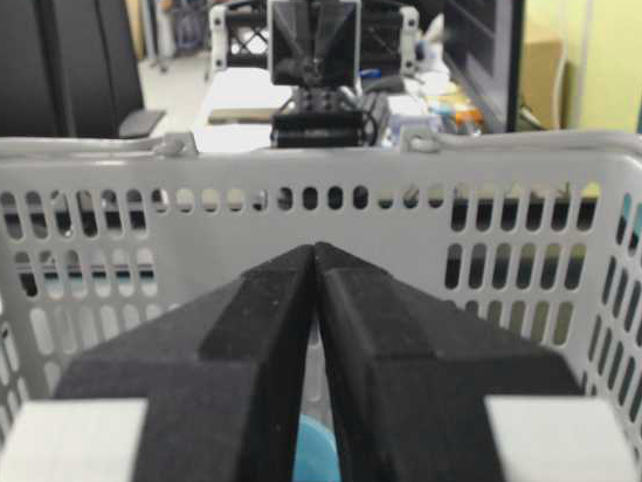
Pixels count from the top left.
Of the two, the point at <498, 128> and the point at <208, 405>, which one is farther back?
the point at <498, 128>
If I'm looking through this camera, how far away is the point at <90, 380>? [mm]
80 mm
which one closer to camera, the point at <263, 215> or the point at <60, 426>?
the point at <60, 426>
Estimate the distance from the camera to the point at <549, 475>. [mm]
71 mm
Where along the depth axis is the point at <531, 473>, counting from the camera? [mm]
71 mm
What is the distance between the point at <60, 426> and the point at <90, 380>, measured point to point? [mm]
6 mm
